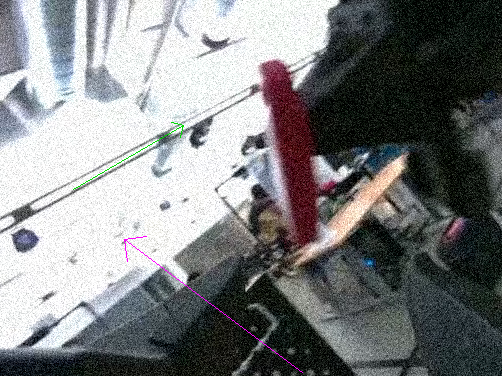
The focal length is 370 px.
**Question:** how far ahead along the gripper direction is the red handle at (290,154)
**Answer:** 0.048 metres

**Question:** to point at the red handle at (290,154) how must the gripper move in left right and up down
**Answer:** 0.011 metres to the left and 0.025 metres up

